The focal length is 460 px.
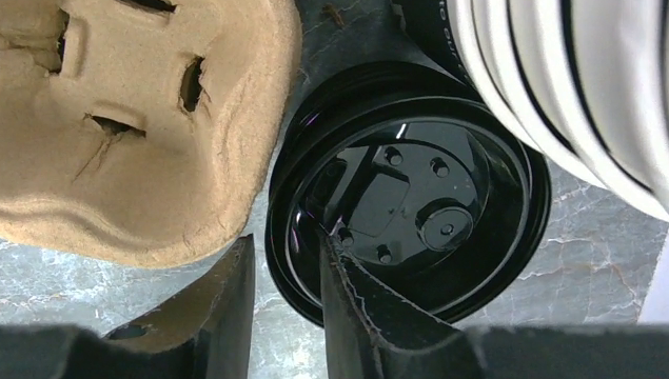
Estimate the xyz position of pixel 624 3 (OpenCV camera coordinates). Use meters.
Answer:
(0.035, -0.023, 0.059)

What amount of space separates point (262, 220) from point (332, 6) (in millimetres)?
105

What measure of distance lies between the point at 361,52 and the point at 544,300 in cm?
17.9

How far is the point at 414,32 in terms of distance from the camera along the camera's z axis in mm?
160

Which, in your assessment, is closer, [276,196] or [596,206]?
[276,196]

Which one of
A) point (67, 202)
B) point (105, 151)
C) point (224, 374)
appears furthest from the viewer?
point (105, 151)

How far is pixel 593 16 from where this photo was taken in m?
0.064

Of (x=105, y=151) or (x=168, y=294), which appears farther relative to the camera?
(x=168, y=294)

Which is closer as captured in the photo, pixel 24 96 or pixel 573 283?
pixel 24 96

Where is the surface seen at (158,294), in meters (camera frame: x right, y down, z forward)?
(-0.095, 0.057, 0.237)

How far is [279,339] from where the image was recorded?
25.9 cm

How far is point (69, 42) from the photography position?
0.144 metres

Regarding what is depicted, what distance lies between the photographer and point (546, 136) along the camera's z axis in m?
0.092

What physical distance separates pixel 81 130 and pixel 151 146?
2.4 centimetres

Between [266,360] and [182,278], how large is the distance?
73 millimetres

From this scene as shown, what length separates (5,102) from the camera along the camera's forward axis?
135mm

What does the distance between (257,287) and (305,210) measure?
0.109 meters

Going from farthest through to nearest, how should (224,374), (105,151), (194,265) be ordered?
(194,265)
(105,151)
(224,374)

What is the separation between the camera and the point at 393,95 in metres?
0.134

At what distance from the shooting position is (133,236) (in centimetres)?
13.4

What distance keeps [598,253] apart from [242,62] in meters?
0.231

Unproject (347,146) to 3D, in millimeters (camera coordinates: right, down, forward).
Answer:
(4, -13, 143)

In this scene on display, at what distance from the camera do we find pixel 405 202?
0.156m
